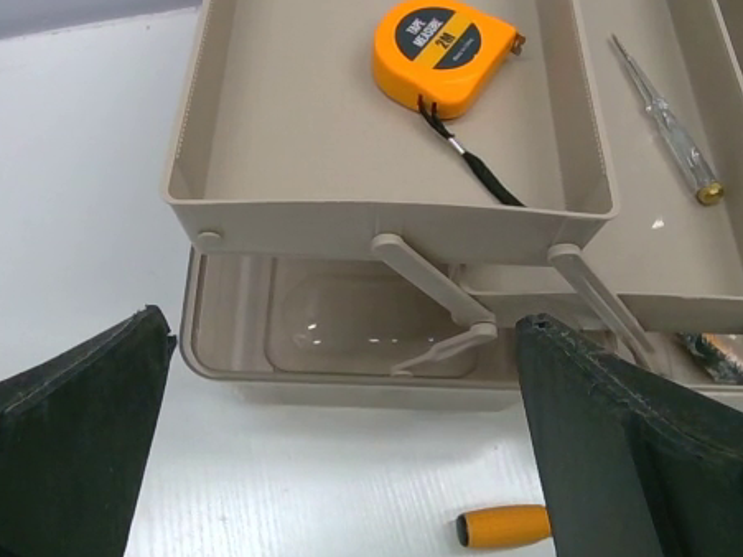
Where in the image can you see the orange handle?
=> 506,524
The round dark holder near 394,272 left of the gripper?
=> I can't see the round dark holder here.
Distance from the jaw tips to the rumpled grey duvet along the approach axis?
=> The camera can't see the rumpled grey duvet from here.
